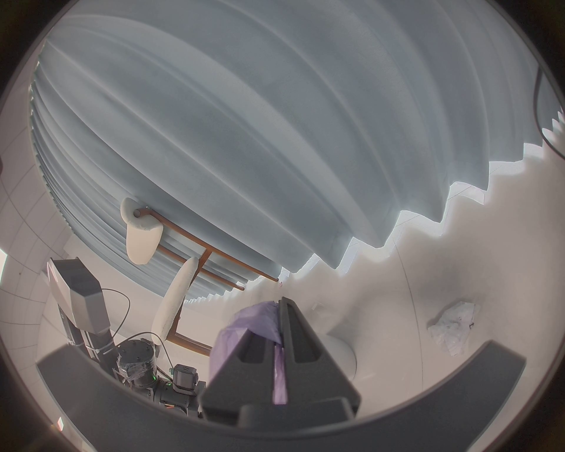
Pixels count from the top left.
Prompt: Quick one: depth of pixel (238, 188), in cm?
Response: That's 33.9 cm.

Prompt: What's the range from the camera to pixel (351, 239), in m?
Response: Around 0.554 m.

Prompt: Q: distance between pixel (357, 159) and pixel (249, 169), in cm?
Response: Just about 25.1 cm.

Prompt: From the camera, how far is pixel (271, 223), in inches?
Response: Roughly 22.2 in.

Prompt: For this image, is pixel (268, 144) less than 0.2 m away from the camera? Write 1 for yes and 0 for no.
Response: 0

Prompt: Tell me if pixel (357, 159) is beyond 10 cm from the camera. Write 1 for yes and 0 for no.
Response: 1

